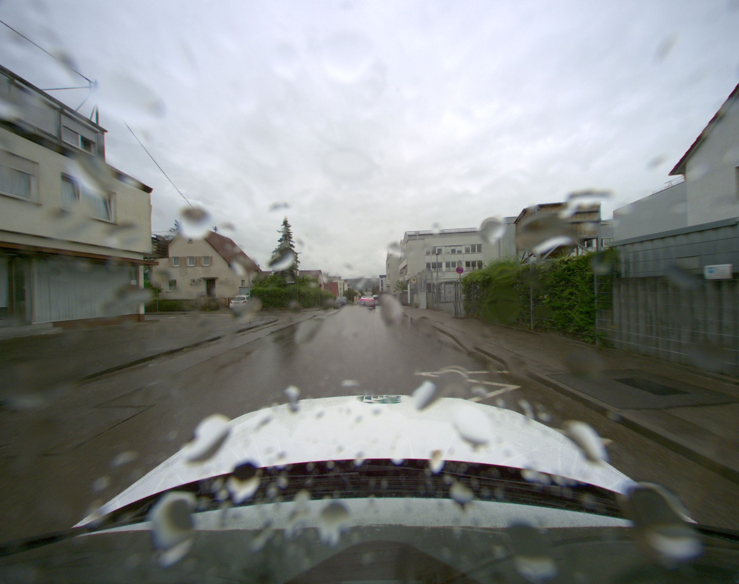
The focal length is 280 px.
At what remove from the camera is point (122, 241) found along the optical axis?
496 inches

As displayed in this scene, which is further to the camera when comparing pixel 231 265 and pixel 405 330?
pixel 231 265

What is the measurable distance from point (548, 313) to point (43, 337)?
15.7 meters

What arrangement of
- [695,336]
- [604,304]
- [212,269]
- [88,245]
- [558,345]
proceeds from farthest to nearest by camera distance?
[212,269], [88,245], [558,345], [604,304], [695,336]

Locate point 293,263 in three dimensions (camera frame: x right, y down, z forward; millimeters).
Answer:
(-9610, -3085, 32644)

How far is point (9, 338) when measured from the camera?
27.0ft

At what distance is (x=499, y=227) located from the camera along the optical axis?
5267 centimetres

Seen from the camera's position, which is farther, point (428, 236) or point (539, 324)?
point (428, 236)

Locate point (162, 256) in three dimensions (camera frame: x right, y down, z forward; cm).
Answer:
(-1181, -185, 1542)

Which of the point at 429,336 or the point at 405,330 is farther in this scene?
the point at 405,330

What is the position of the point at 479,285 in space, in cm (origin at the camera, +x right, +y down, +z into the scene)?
(505, -24, 1333)

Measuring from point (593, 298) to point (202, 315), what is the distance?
88.6 feet

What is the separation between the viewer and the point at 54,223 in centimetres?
987

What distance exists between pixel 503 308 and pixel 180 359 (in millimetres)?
10655

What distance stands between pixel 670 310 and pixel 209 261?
3655cm

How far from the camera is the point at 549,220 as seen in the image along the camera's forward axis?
38.2 feet

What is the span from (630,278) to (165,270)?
129ft

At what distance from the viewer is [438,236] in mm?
54666

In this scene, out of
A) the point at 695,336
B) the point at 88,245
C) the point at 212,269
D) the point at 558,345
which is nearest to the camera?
the point at 695,336

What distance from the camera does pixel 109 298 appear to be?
12508mm

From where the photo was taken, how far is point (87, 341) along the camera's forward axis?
8649mm

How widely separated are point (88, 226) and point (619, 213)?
41585mm

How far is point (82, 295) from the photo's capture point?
37.2ft
